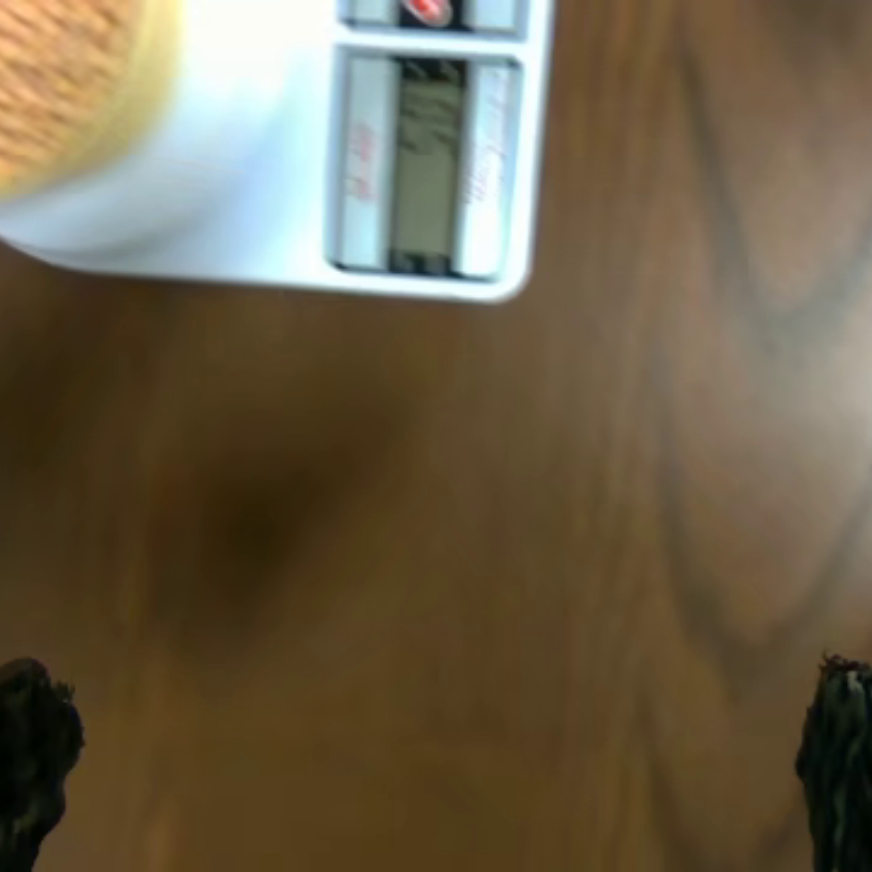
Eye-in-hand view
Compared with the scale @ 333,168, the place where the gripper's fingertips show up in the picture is lower.
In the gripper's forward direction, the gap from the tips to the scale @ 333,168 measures 7 in.
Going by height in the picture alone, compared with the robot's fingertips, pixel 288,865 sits lower.
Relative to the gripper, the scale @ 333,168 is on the left.
